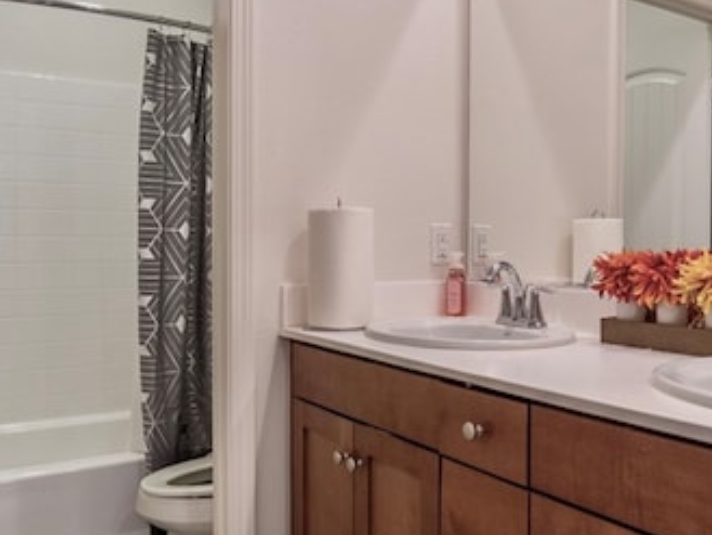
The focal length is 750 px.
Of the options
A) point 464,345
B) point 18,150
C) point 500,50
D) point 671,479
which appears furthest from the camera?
point 18,150

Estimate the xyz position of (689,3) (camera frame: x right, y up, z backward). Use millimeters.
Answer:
(707, 560, -1512)

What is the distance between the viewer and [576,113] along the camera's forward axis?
1.83m

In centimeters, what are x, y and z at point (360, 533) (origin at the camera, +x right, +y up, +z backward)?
(1, -54, -154)

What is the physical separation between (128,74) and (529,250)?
191 centimetres

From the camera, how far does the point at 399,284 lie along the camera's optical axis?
200cm

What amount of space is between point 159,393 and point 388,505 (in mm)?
1309

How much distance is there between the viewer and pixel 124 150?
3.10 metres

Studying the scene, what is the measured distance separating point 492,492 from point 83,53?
2.52 meters

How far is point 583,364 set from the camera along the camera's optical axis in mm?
1289

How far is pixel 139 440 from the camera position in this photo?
2742 millimetres

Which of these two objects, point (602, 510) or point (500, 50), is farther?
point (500, 50)

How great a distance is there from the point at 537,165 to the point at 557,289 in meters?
0.35

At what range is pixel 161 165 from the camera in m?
2.59

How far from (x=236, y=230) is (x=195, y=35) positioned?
1574 mm

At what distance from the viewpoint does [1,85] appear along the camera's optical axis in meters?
2.90

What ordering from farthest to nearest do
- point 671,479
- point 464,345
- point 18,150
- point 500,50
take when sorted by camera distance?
point 18,150 > point 500,50 > point 464,345 > point 671,479

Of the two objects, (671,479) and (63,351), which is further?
(63,351)

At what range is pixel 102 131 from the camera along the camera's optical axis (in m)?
3.06

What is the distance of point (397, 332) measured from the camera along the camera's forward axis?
5.50 ft

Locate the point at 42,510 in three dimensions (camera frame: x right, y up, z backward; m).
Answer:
(-0.97, -0.76, -2.48)

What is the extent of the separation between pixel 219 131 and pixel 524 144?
790mm

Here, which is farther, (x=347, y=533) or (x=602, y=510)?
(x=347, y=533)
